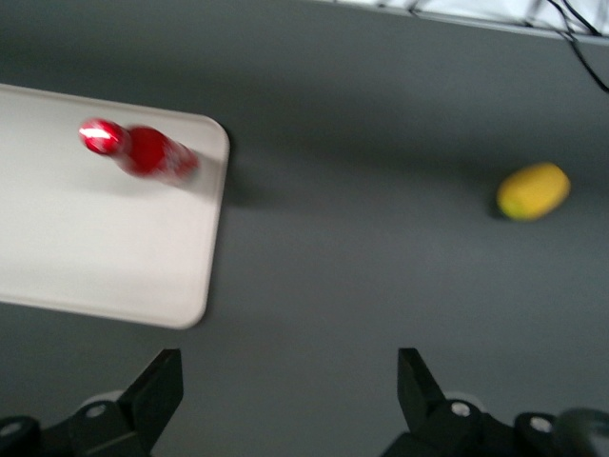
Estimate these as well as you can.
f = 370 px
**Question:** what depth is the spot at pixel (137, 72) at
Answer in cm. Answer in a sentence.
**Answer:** The camera is separated from the spot at pixel (137, 72) by 45.8 centimeters.

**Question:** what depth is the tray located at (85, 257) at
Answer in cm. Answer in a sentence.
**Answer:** The camera is separated from the tray located at (85, 257) by 46.4 centimeters.

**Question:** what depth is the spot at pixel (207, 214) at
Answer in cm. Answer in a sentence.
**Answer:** The camera is separated from the spot at pixel (207, 214) by 46.6 centimeters.

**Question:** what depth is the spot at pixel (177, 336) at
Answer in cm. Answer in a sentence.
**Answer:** The camera is separated from the spot at pixel (177, 336) by 47.1 centimeters.

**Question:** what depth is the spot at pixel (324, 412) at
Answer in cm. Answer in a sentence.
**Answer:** The camera is separated from the spot at pixel (324, 412) by 47.9 centimeters.

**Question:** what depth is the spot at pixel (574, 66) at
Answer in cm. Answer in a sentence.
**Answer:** The camera is separated from the spot at pixel (574, 66) by 47.6 centimeters.

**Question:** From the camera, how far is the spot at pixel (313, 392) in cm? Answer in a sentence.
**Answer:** From the viewpoint of this photo, the spot at pixel (313, 392) is 47.8 centimeters away.

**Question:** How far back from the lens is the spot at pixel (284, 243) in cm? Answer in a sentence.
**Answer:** From the lens, the spot at pixel (284, 243) is about 47.1 centimeters away.

